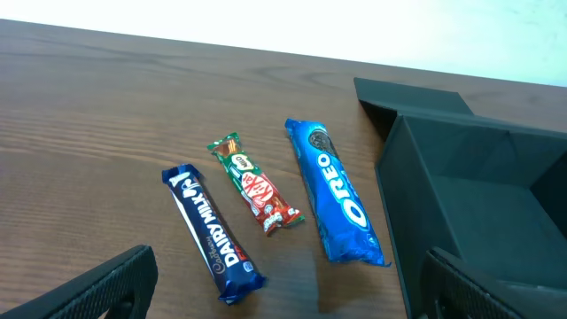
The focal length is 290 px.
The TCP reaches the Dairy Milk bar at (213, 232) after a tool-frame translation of 5.8 centimeters left, 8.3 centimeters down and 11.2 centimeters forward.
